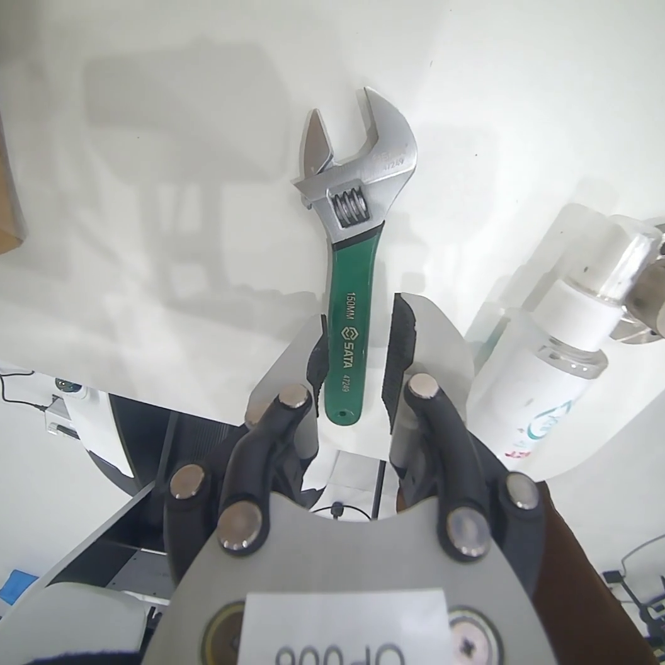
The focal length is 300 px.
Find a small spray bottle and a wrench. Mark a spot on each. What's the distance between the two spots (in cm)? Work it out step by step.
Small spray bottle: pixel (546, 356), depth ~ 11.1 cm
Wrench: pixel (354, 194), depth ~ 10.8 cm
Offset in the image plane ~ 9.3 cm
Depth offset = 11.1 - 10.8 = 0.3 cm
Total distance = sqrt(offset in the image plane**2 + depth offset**2) = sqrt(9.3**2 + 0.3**2) = 9.3 cm
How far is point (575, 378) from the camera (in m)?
0.109
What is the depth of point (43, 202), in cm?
12.0
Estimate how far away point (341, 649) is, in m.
0.041
